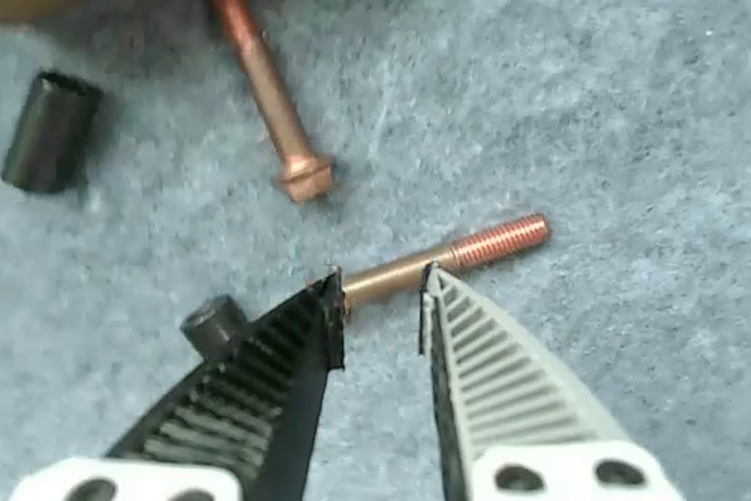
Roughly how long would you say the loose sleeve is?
Maybe 35mm.
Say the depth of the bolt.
Estimated at 181mm.
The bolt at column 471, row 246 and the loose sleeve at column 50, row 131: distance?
Around 124mm, point to point.
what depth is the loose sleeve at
Looks like 169mm.
